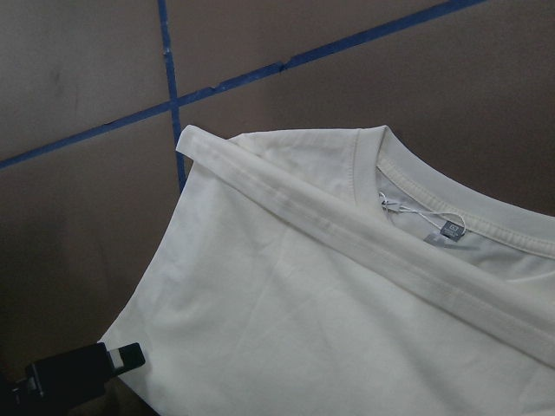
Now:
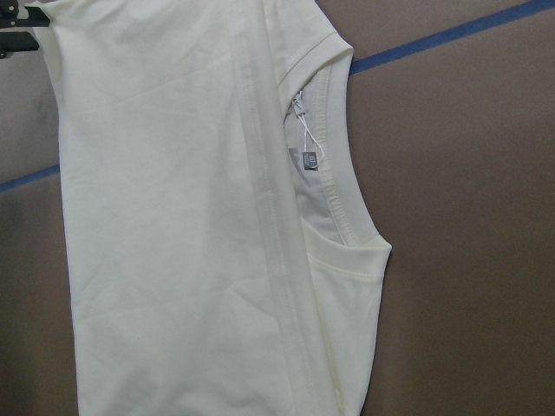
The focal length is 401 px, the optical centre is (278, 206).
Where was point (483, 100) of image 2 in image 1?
[482, 68]
